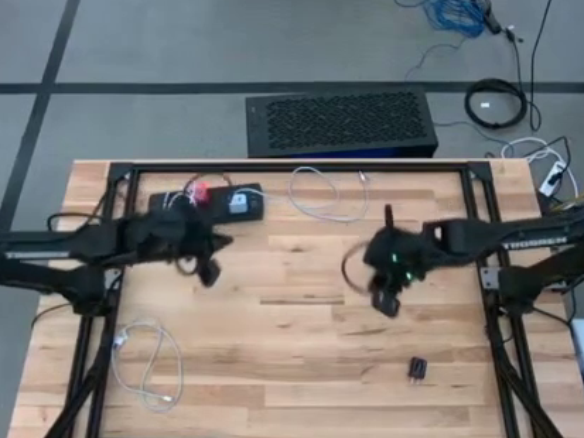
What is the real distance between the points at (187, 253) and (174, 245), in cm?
4.1
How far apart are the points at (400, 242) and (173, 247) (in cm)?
40.8
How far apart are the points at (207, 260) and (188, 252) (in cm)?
4.5
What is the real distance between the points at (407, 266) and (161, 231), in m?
0.439
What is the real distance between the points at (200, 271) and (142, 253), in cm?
11.2
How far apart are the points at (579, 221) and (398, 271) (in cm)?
30.2
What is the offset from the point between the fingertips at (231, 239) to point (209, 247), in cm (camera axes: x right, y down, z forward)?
-3.1, 1.5, -7.4
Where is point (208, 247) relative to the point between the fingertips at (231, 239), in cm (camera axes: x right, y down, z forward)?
-3.4, 1.5, -7.5
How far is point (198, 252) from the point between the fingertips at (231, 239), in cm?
9.4
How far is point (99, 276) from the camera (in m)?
0.927
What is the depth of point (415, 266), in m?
0.811
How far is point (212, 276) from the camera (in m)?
0.838
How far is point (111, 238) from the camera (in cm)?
76.9
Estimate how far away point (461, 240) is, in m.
0.726
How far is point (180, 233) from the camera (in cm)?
84.1
